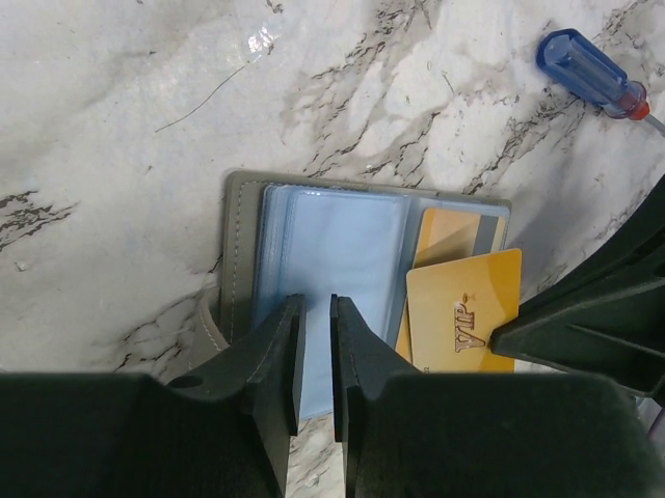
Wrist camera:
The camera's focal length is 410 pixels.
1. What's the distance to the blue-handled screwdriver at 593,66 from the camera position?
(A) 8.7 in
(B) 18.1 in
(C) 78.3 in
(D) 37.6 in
A
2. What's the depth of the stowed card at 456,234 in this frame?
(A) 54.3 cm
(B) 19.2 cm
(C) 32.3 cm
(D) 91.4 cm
B
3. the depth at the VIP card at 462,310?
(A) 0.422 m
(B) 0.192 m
B
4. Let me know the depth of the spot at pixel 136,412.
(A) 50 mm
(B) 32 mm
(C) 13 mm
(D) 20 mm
B
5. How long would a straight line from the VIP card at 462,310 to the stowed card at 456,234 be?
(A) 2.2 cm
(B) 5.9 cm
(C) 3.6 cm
C
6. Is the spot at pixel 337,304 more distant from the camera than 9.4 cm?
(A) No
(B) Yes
B
